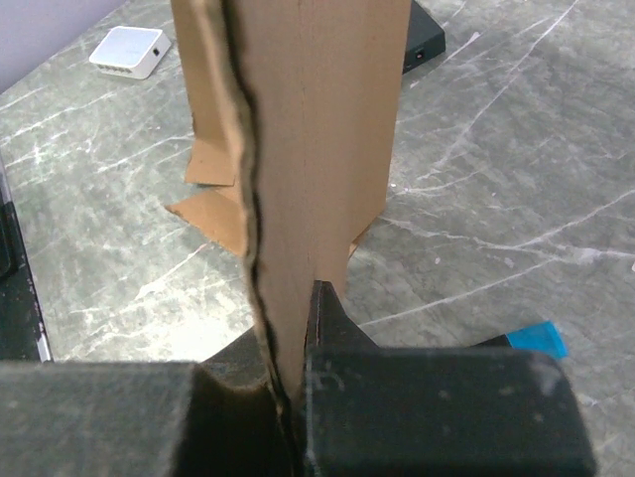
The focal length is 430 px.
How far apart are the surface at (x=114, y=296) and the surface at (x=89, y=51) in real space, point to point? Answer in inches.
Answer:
17.2
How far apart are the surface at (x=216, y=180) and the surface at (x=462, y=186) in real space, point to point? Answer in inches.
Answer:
9.8
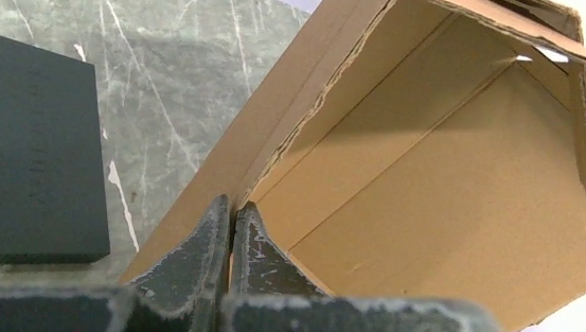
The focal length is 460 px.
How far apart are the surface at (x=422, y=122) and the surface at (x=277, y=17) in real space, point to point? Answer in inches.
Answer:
18.3
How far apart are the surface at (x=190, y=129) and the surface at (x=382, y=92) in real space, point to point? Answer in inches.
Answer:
8.9
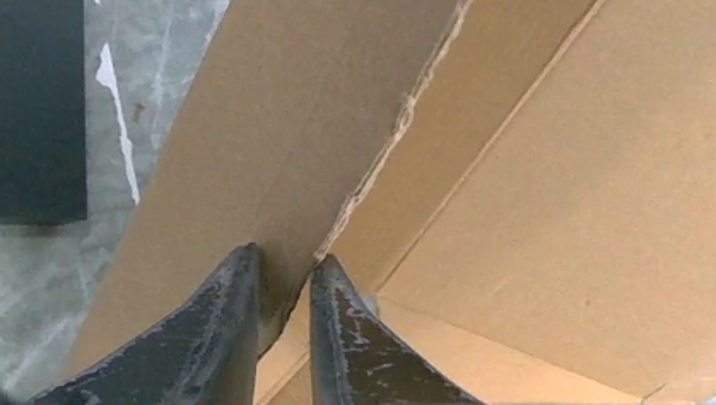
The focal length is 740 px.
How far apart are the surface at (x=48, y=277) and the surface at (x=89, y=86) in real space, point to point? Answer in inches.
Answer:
3.5
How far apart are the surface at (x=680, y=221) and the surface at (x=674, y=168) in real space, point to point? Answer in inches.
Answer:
1.4
